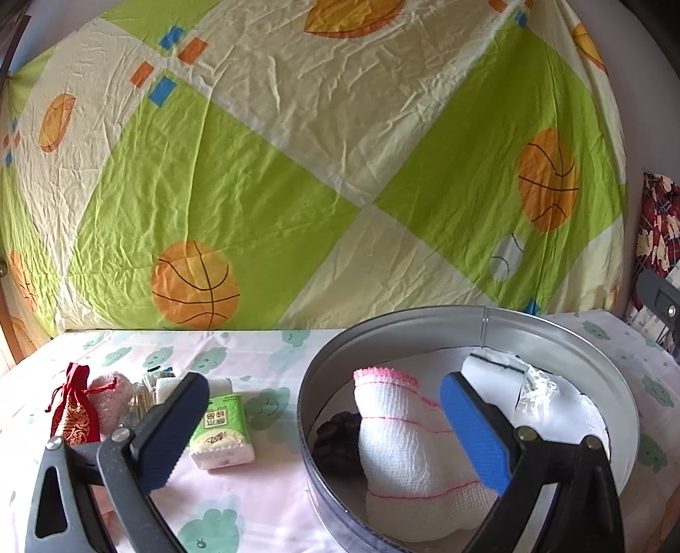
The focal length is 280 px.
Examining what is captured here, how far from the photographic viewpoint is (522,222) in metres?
0.338

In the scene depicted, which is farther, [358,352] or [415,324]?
[415,324]

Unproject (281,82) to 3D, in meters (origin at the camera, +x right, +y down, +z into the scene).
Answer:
(-0.066, -0.238, 0.273)

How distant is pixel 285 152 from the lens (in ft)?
0.983

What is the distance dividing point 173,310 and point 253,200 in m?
0.213

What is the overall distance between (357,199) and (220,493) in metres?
0.329

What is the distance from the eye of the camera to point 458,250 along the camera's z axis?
0.364m

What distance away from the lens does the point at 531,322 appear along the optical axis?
0.797 feet

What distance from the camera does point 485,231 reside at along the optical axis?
1.153ft

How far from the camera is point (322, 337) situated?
0.374 meters

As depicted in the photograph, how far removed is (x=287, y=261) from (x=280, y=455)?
9.29 inches

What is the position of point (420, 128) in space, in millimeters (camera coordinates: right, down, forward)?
(99, -180, 293)

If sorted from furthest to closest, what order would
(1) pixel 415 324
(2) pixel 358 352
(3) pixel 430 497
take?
(1) pixel 415 324 → (2) pixel 358 352 → (3) pixel 430 497

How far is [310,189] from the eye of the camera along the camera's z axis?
0.318m

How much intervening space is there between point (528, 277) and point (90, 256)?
717 millimetres

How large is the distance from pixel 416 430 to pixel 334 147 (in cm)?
29.5

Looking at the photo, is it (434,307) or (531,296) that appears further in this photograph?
(531,296)

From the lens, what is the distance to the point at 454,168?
32.7 centimetres

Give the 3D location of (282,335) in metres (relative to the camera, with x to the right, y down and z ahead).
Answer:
(-0.081, 0.083, 0.381)

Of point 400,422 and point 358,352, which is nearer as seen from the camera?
point 400,422

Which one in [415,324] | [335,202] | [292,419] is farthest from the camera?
[335,202]

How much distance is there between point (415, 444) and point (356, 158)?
29.3cm

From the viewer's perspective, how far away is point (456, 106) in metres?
0.285
